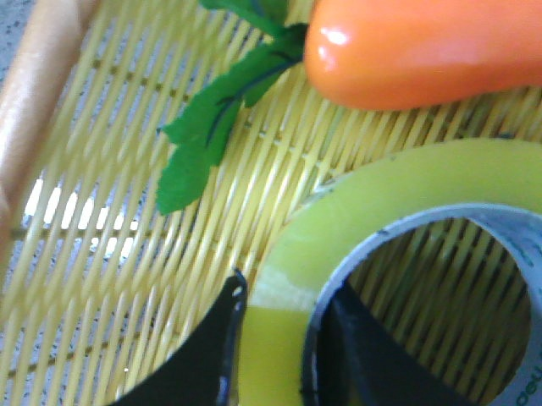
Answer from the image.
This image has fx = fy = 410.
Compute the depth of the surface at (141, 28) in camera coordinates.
Approximately 10.6 centimetres
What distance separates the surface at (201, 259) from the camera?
Approximately 14.7 centimetres
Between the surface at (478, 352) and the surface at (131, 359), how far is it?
Approximately 11.9 centimetres
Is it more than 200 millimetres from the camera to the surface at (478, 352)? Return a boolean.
False
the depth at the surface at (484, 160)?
Approximately 9.0 centimetres
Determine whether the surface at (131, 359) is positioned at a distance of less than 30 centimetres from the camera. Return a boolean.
True
